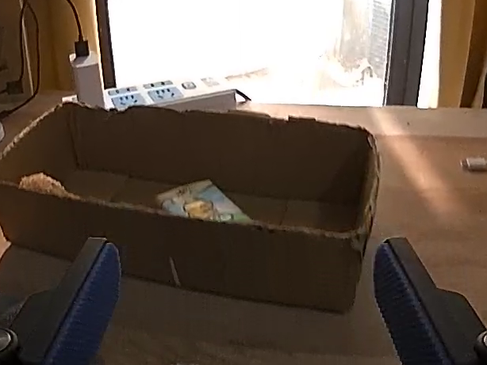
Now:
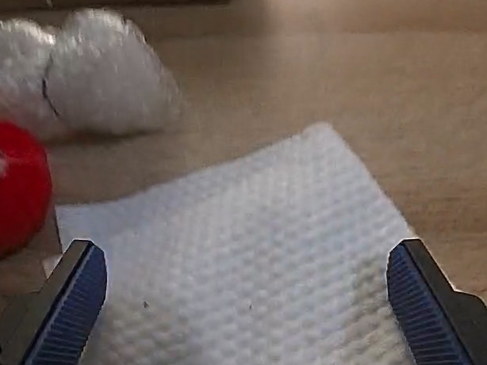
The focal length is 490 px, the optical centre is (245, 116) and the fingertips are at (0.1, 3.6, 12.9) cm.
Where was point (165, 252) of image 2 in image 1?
out of view
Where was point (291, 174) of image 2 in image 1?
out of view
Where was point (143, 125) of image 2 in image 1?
out of view
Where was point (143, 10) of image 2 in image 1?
[270, 309]
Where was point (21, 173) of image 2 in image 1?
out of view
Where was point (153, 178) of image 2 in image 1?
out of view
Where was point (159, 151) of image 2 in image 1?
out of view
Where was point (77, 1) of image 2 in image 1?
[208, 289]
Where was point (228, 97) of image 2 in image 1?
out of view
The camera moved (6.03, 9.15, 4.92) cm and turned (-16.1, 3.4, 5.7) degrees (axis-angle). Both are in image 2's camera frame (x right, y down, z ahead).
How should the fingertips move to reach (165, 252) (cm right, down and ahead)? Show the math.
Match in image 1: out of view, so can't triangulate
Estimated depth: about 13.3 cm
Right of the camera: about -2.2 cm
Down from the camera: about 3.9 cm
Offset = (right, down, depth) - fingertips = (-2.2, 3.9, 13.3) - (0.1, 3.6, 12.9) = (-2.3, 0.3, 0.4) cm
Between the fingers? maybe
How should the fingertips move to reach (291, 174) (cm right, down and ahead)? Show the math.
Match in image 1: out of view, so can't triangulate
Estimated depth: about 15.2 cm
Right of the camera = (x - centre x) * depth / focal length = (291 - 245) * 15.2 / 490 = 1.4 cm
Down from the camera = (y - centre y) * depth / focal length = (174 - 116) * 15.2 / 490 = 1.8 cm
Offset = (right, down, depth) - fingertips = (1.4, 1.8, 15.2) - (0.1, 3.6, 12.9) = (1.3, -1.8, 2.3) cm
Between the fingers? no
